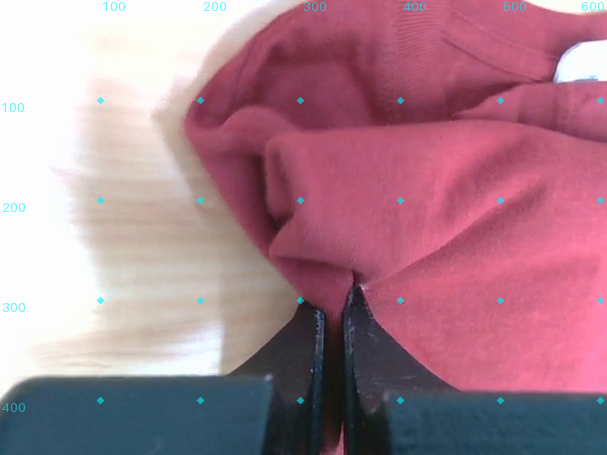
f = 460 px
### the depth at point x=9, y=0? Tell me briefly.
4.3 inches or so.

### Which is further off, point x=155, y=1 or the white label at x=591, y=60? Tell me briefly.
That would be the white label at x=591, y=60.

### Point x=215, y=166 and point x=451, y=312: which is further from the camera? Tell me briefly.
Point x=451, y=312 is the farther one.

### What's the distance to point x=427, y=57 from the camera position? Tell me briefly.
Around 5.7 inches.

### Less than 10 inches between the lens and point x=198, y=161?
Yes

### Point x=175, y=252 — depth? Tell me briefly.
5.4 inches or so.

